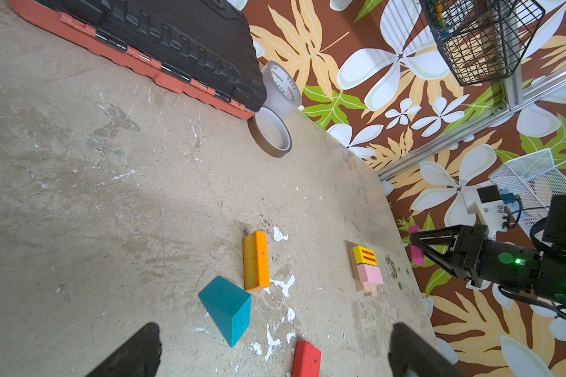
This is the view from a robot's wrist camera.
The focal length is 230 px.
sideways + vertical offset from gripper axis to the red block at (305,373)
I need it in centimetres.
right by 3.5 / down by 17.5

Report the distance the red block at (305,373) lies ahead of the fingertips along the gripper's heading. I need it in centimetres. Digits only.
8.6

